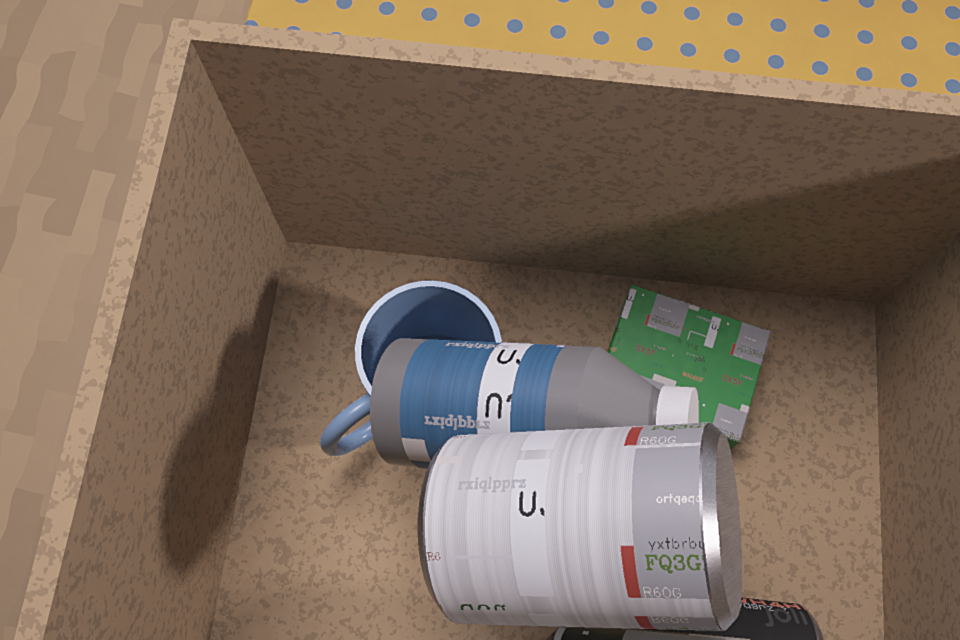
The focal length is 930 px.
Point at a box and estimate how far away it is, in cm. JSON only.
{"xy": [692, 354], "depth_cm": 55.4}
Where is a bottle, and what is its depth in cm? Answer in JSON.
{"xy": [507, 394], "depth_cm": 40.0}
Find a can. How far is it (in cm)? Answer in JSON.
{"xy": [584, 528], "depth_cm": 32.2}
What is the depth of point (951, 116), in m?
0.393
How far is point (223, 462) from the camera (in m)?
0.518
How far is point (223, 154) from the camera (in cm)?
46.1
